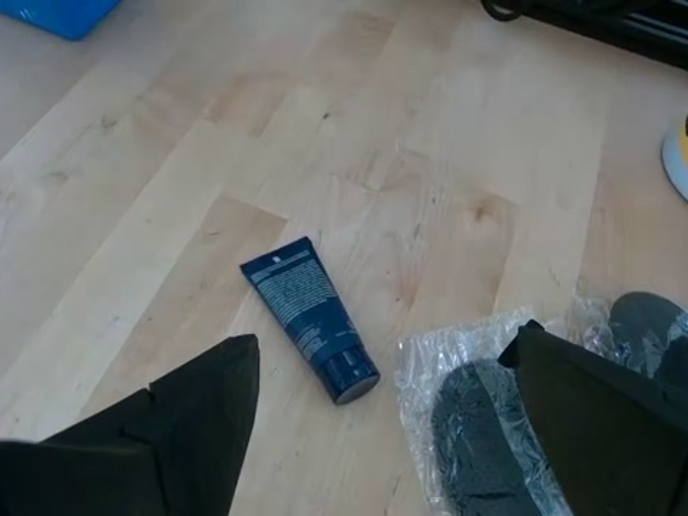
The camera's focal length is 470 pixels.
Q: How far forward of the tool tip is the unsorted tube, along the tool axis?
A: 12.9 centimeters.
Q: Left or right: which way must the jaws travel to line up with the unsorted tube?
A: Left.
